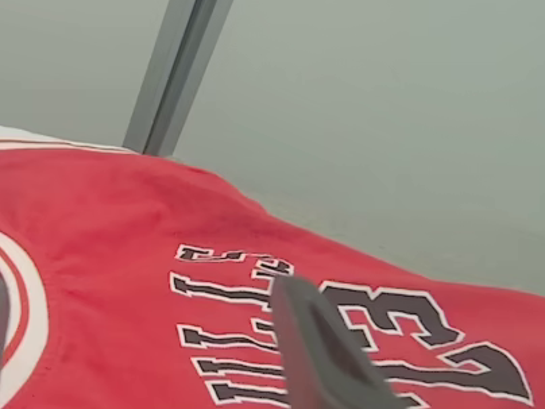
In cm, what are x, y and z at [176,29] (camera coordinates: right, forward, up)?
(-9.7, 67.1, 17.5)

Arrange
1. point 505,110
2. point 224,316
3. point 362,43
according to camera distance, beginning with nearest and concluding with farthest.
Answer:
point 224,316, point 362,43, point 505,110

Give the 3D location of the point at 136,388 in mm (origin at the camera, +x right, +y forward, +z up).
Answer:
(-49, 236, -68)

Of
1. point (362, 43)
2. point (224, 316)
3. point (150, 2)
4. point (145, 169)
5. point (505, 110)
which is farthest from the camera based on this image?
point (505, 110)

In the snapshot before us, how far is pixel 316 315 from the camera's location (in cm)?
9.5

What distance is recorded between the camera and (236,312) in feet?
0.99

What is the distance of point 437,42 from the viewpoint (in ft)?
2.72

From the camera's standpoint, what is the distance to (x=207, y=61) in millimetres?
716

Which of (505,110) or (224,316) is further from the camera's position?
(505,110)

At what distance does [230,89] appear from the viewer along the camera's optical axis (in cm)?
74.7

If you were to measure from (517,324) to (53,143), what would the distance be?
260 millimetres

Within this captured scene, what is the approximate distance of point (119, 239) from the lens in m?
0.31

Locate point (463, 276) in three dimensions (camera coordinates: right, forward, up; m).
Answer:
(0.130, 0.485, -0.051)

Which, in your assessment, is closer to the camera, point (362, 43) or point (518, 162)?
point (362, 43)

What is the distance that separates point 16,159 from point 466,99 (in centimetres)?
69.3

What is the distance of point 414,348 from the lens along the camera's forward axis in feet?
1.09

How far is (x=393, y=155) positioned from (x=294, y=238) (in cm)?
55.6

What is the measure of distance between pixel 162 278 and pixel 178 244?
1.33 inches

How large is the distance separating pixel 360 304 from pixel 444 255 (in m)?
0.18

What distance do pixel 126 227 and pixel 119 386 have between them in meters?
0.10

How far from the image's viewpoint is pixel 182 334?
0.28 metres

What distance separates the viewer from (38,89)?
2.061 ft

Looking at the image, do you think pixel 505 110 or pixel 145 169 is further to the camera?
pixel 505 110
